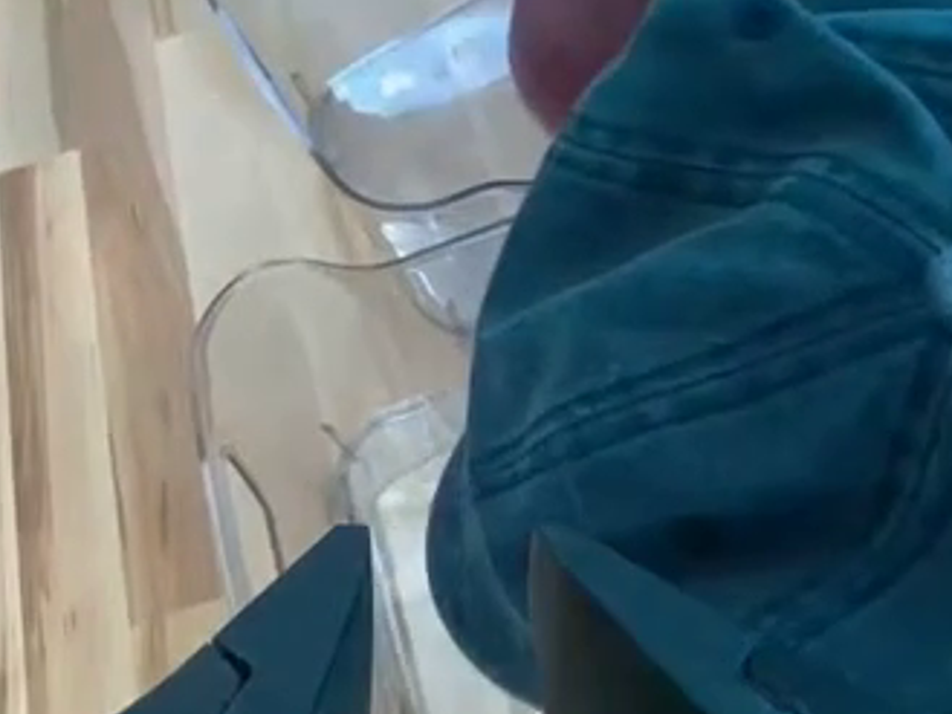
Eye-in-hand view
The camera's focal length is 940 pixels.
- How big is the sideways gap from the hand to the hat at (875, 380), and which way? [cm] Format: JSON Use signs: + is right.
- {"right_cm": 7.6}
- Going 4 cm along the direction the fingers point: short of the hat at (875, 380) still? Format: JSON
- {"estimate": true}
